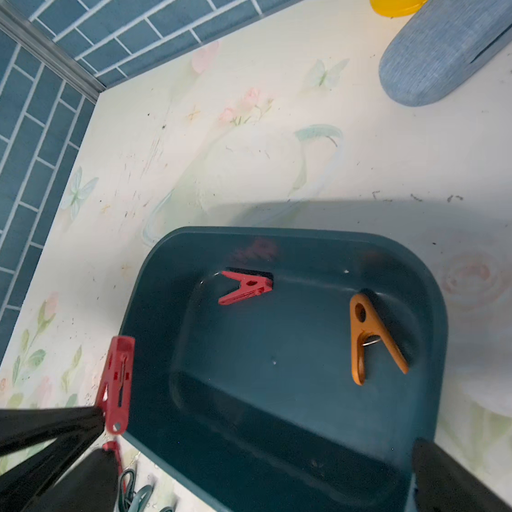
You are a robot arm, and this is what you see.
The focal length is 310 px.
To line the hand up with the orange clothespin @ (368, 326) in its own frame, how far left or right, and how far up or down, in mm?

To line the gripper up with the orange clothespin @ (368, 326) in its own frame, it should move 76 mm to the right and 32 mm down.

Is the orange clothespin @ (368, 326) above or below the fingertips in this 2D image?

In the 2D image, the orange clothespin @ (368, 326) is above the fingertips.

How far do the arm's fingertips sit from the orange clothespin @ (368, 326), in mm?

The Euclidean distance from the gripper fingertips to the orange clothespin @ (368, 326) is 142 mm.

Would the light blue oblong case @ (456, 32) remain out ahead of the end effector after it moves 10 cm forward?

Yes

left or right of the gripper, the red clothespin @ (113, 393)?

To grasp the red clothespin @ (113, 393), the jaws have to slide left.

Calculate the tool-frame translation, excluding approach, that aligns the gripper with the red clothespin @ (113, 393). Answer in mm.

Aligning the claw with the red clothespin @ (113, 393) in the gripper frame takes 86 mm to the left and 49 mm down.

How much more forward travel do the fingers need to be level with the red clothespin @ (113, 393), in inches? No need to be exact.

The gripper's remaining advance to be level with the red clothespin @ (113, 393) is 3 in.

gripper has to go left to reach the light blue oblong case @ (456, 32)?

No

